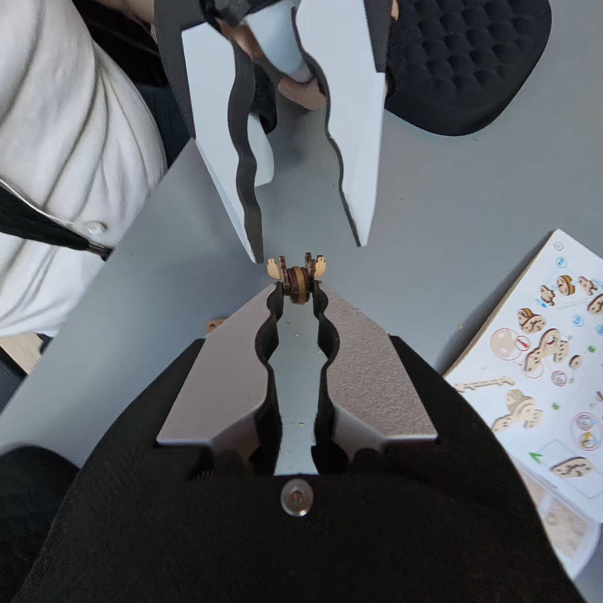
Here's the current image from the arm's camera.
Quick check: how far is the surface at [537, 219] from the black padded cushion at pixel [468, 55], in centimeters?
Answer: 12.9
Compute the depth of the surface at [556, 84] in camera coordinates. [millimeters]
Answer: 213
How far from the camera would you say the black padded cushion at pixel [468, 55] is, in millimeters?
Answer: 198
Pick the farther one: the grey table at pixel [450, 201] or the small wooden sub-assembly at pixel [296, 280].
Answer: grey table
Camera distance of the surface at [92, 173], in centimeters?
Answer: 25.5
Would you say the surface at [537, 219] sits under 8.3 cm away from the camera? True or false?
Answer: false
